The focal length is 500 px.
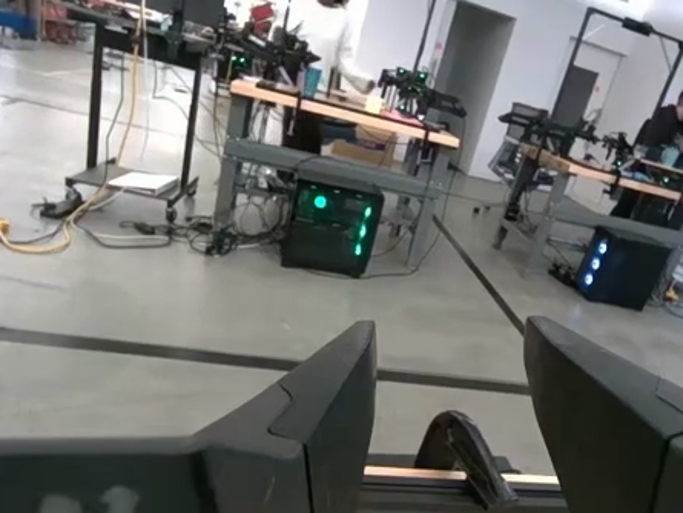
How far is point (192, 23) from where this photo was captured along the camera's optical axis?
8.567 ft

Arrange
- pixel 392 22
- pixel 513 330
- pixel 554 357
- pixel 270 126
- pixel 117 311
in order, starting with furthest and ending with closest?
pixel 392 22 → pixel 270 126 → pixel 513 330 → pixel 117 311 → pixel 554 357

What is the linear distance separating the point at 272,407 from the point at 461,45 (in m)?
5.582

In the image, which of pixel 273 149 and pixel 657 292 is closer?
pixel 273 149

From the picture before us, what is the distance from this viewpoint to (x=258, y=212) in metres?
2.959

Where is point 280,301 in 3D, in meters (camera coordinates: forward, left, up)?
(2.307, 0.270, -0.205)

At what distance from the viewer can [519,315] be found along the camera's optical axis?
8.866 ft

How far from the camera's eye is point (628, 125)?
4.424 m

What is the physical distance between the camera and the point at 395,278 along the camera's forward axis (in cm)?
281.8

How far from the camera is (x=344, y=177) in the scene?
249.6cm

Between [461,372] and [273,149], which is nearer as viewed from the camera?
[461,372]

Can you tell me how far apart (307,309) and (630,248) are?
219.8 cm

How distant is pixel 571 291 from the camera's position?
3276 mm

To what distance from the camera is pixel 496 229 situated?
419.6 cm

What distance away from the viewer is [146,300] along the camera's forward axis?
208.7 centimetres

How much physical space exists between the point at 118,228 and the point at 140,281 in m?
0.563

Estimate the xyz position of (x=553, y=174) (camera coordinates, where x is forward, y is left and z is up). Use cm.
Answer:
(344.1, -153.5, 59.5)

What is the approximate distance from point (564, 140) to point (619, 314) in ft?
3.992

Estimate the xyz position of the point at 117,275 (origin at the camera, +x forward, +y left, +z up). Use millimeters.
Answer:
(2218, 934, -81)

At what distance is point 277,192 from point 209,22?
945mm

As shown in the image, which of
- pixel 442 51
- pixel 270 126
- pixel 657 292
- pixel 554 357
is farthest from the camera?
pixel 442 51

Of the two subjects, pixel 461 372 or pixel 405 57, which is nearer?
pixel 461 372

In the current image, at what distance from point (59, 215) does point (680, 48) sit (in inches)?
183.07
